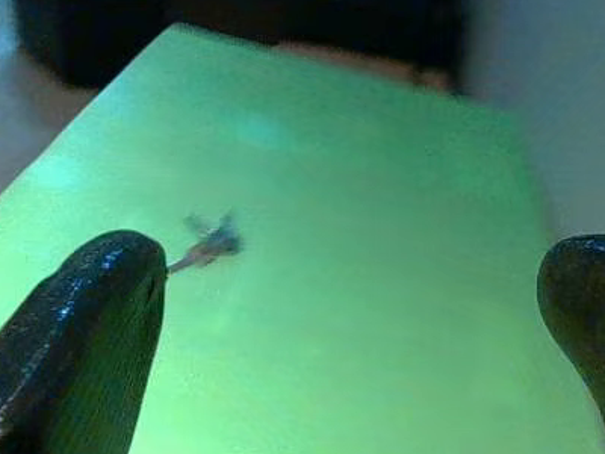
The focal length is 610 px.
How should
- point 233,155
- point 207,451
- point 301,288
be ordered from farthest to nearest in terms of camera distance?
point 233,155, point 301,288, point 207,451

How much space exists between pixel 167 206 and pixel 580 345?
385 millimetres

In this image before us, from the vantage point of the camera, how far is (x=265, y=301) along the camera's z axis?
38.9 centimetres

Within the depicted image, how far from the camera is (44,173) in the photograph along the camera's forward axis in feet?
1.525

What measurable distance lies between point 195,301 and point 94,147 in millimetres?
192

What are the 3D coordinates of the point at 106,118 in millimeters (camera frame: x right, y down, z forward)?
(-171, -94, 539)

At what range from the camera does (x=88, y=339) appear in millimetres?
70

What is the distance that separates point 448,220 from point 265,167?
157 millimetres

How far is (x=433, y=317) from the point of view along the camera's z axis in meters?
0.401

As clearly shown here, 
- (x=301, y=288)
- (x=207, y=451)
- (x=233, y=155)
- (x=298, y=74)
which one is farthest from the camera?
(x=298, y=74)

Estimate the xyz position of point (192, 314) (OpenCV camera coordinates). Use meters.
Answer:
(-0.066, 0.053, 0.372)

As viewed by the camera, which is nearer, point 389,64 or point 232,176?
point 232,176

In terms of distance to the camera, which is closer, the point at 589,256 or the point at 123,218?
the point at 589,256

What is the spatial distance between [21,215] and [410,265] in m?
0.272

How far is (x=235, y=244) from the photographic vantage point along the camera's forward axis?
1.403ft

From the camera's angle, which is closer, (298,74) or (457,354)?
(457,354)

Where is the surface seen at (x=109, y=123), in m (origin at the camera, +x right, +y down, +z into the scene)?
(-0.166, -0.089, 0.533)

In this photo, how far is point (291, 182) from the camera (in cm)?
50.1

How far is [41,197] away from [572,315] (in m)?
0.417

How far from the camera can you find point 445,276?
0.435m

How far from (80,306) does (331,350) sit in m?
0.302

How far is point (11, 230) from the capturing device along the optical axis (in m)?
0.410

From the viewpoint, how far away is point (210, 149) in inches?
20.60
